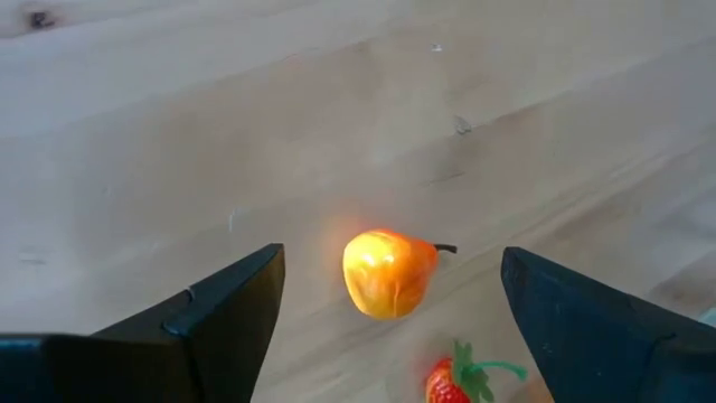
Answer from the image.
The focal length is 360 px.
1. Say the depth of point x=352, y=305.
14.8 cm, roughly.
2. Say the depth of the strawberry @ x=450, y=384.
15.5 cm, roughly.
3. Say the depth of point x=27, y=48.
9.6 cm, roughly.
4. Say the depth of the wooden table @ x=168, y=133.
11.2 cm, roughly.
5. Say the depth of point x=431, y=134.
14.6 cm, roughly.
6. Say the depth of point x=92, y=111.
10.4 cm, roughly.
